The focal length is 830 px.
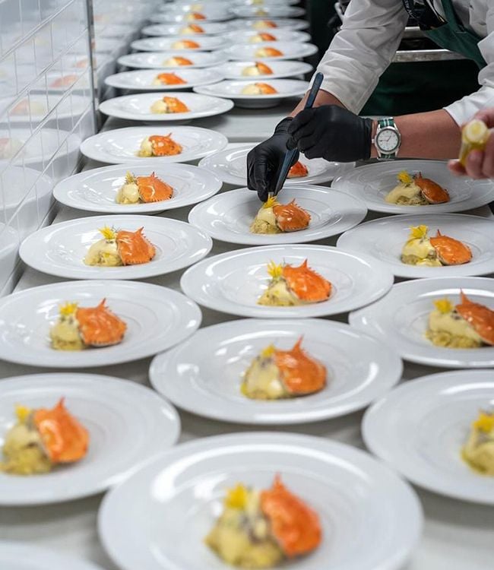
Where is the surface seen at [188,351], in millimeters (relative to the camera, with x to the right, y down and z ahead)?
(-109, 124, 1534)

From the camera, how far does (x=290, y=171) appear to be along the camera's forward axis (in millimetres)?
2559

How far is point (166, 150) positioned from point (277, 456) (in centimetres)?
169

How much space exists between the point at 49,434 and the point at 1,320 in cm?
48

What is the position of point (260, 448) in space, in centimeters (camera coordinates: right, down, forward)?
(2, 25, 125)

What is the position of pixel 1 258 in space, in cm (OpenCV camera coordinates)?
(-56, -6, 189)

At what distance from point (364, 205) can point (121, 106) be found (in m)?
1.32

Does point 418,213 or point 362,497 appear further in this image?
point 418,213

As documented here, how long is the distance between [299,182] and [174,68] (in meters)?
1.44

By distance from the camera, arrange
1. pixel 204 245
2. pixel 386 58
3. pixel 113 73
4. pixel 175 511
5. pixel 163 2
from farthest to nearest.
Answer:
pixel 163 2
pixel 113 73
pixel 386 58
pixel 204 245
pixel 175 511

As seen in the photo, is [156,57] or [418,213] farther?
[156,57]

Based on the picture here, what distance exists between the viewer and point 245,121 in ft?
10.5

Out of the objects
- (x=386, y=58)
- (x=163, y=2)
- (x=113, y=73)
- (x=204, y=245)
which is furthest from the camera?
(x=163, y=2)

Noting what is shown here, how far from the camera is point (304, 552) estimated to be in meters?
1.08

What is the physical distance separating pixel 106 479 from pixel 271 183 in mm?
1335

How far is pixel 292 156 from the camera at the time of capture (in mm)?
2387

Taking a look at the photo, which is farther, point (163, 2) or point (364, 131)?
point (163, 2)

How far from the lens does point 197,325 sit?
1623 millimetres

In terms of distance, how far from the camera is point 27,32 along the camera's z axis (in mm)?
2162

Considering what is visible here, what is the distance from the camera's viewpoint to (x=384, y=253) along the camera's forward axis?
2.04 m

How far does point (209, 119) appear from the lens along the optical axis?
10.5 ft

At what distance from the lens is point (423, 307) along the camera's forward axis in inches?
68.9

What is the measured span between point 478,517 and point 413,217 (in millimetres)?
1151
